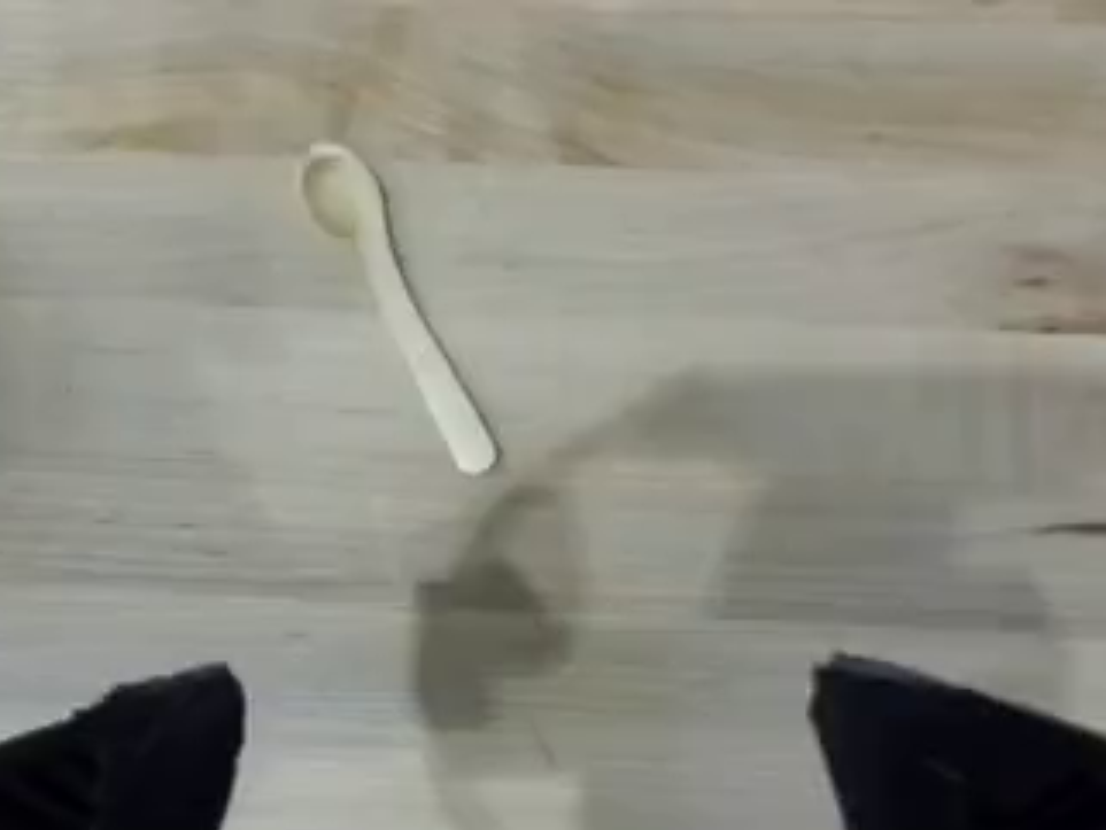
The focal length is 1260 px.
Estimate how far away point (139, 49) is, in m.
0.387
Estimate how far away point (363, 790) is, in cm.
40.5
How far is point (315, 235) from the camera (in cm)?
39.0
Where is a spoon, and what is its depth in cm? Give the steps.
Pixel: (339, 187)
Edge pixels: (317, 145), (482, 474)
Size in the image = sqrt((482 - 317)^2 + (474 - 145)^2) = 368 px
Actual size: about 11.3 cm
Depth = focal length * actual size / size in the image = 1260 * 11.3 / 368 = 38.7 cm
